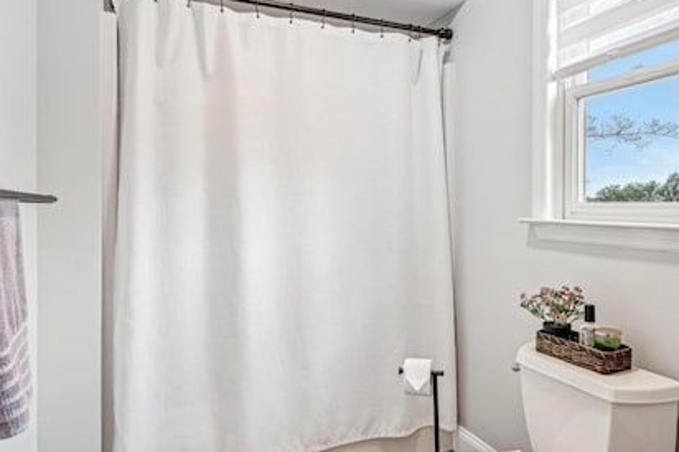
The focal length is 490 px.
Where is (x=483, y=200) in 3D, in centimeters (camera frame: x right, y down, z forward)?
(65, -12, 219)

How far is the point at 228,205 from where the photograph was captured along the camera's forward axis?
2.01 metres

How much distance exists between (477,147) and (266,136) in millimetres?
952

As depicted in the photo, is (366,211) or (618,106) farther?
(366,211)

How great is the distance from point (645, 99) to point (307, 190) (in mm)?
1295

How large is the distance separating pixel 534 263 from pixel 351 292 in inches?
30.8

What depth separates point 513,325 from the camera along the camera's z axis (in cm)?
204

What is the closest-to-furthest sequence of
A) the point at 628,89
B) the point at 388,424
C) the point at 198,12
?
1. the point at 628,89
2. the point at 198,12
3. the point at 388,424

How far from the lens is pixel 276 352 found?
2.11 metres

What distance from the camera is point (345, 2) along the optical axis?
2.27 metres

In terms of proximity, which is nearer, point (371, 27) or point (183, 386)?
point (183, 386)

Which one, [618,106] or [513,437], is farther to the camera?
[513,437]

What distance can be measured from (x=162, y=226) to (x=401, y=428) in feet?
4.59

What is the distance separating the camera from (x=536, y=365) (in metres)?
1.58

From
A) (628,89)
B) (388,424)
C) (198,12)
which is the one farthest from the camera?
(388,424)

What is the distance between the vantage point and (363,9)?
2.34 metres

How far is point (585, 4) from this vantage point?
1.66 m

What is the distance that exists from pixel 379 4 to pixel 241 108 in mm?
888

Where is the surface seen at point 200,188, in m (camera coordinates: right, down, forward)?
(-0.55, -0.15, 1.95)

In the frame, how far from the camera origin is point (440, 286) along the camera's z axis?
2.34 meters

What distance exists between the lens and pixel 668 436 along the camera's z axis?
1.37 meters

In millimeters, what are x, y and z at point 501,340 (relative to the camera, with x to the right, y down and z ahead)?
(688, 478, 2115)

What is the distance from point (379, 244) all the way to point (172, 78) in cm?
113
